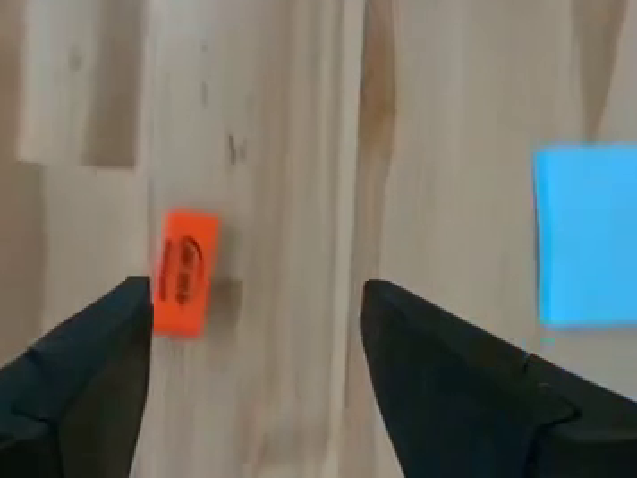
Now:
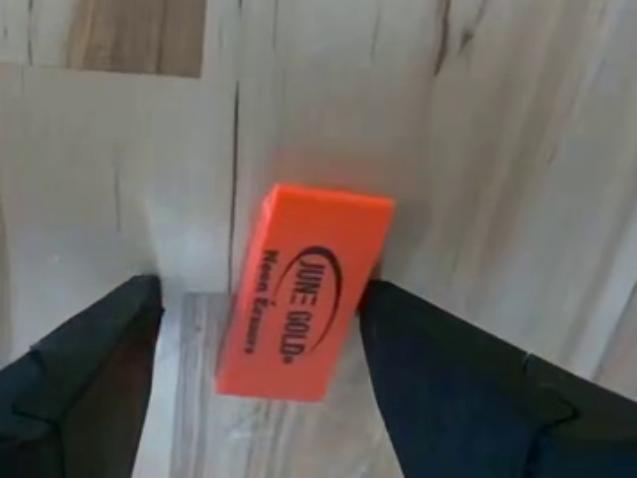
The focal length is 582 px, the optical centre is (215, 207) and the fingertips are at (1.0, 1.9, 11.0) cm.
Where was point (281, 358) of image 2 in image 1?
[178, 304]
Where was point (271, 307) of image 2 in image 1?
[171, 273]
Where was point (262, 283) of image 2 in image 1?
[165, 261]
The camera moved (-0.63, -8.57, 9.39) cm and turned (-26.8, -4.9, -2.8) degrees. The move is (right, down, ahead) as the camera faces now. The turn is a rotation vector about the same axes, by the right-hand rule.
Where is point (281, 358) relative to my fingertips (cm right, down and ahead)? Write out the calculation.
In image 1: (178, 304)
Lens distortion: small
With the camera's turn undone = (178, 304) rotated by (26.8, 4.9, 2.8) degrees = (230, 25)
Disparity in y = 25 − 358 = -333 px
Pixels from centre = 25 − 207 = -182 px
Depth = (focal length × move down − pixels from centre × move ahead) ÷ disparity = (582 × (-8.57) − (-182) × 9.39) ÷ (-333) = (-4987.74 − (-1708.98)) ÷ (-333) = -3278.76 ÷ (-333) = 9.8 cm
Right of the camera = (x − centre x) × depth ÷ focal length = (281 − 215) × 9.8 ÷ 582 = 1.1 cm
Down from the camera = (y − centre y) × depth ÷ focal length = (358 − 207) × 9.8 ÷ 582 = 2.5 cm
From the fingertips = (right, down, depth) − fingertips = (1.1, 2.5, 9.8) − (1.0, 1.9, 11.0) = (0.1, 0.6, -1.2) cm
Between the fingers? yes
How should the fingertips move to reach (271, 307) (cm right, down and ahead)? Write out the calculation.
In image 1: (171, 273)
Lens distortion: small
With the camera's turn undone = (171, 273) rotated by (26.8, 4.9, 2.8) degrees = (224, -10)
Disparity in y = -10 − 307 = -317 px
Pixels from centre = -10 − 207 = -217 px
Depth = (focal length × move down − pixels from centre × move ahead) ÷ disparity = (582 × (-8.57) − (-217) × 9.39) ÷ (-317) = (-4987.74 − (-2037.63)) ÷ (-317) = -2950.11 ÷ (-317) = 9.3 cm
Right of the camera = (x − centre x) × depth ÷ focal length = (271 − 215) × 9.3 ÷ 582 = 0.9 cm
Down from the camera = (y − centre y) × depth ÷ focal length = (307 − 207) × 9.3 ÷ 582 = 1.6 cm
From the fingertips = (right, down, depth) − fingertips = (0.9, 1.6, 9.3) − (1.0, 1.9, 11.0) = (-0.1, -0.3, -1.7) cm
Between the fingers? yes
